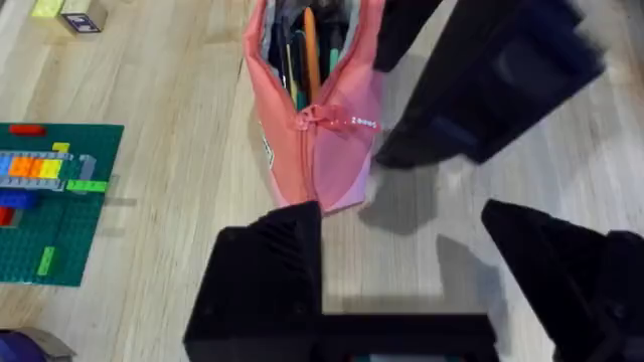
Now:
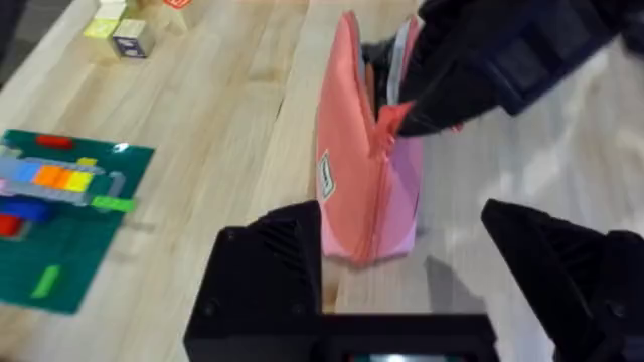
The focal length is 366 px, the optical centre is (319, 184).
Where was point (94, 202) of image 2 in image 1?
[69, 187]
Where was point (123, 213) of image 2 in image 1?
[102, 192]
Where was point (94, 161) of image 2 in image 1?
[67, 145]
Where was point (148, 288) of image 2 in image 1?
[138, 255]
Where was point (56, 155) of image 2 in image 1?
[32, 143]
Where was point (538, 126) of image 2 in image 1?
hidden
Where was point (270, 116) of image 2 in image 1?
[231, 76]
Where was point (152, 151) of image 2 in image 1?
[122, 127]
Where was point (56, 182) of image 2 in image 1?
[31, 172]
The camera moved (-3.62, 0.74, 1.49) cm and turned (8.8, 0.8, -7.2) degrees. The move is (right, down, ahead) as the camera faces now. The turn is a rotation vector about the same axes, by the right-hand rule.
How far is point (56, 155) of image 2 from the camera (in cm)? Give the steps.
Match in image 1: (32, 143)
Lens distortion: small
With the camera's turn undone = (32, 143) rotated by (-8.8, -0.8, 7.2) degrees = (31, 163)
Parallax in x = 31 - 56 = -25 px
Pixels from centre = 31 - 319 = -288 px
Depth = (focal length · move right - pixels from centre · move ahead) / parallax = (366 · (-3.62) - (-288) · 1.49) / (-25) = (-1324.92 - (-429.12)) / (-25) = -895.8 / (-25) = 35.8 cm
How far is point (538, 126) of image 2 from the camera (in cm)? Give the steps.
Match in image 1: hidden, so can't triangulate
Depth ≈ 37.9 cm
